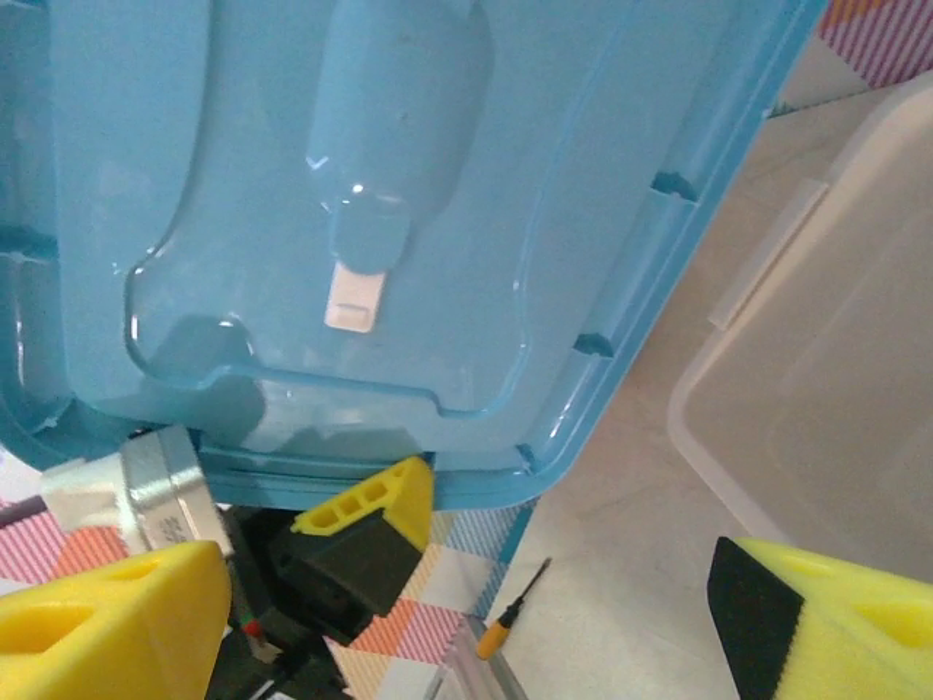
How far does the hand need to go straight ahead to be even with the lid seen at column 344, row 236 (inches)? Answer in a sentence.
Depth-wise, along the approach, the lid seen at column 344, row 236 lies in front of the fingers by 5.2 in.
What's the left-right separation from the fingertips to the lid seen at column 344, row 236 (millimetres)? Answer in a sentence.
Measured sideways from the fingers, the position of the lid seen at column 344, row 236 is 43 mm left.
